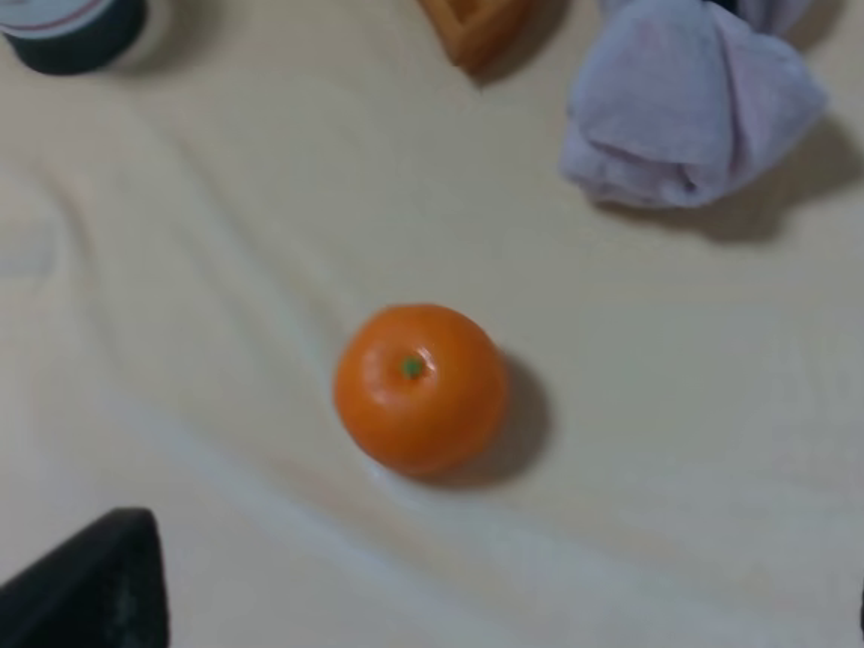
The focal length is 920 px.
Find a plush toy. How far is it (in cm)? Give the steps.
Pixel: (691, 98)
Edge pixels: (573, 88), (821, 88)
Size in pixels = 821 − 573 = 248 px
Real size ≈ 11.5 cm
Depth = focal length × real size / size in pixels = 920 × 11.5 / 248 = 42.7 cm
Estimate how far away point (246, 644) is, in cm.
40.0
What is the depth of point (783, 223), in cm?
45.6
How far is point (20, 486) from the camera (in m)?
0.438
